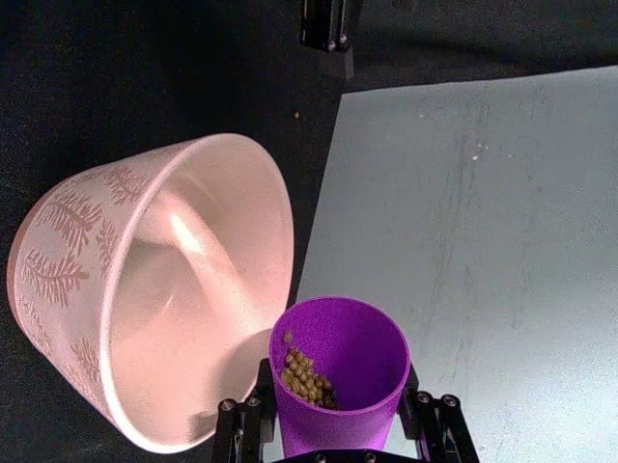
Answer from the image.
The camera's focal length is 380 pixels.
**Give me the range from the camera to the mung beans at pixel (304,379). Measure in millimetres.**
~162mm

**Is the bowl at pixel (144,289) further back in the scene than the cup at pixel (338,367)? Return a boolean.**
True

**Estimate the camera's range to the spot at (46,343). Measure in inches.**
~5.5in

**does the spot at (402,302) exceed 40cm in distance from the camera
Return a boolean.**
True

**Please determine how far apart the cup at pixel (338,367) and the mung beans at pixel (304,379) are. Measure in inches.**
~0.6in

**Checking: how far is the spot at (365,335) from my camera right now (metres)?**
~0.159m

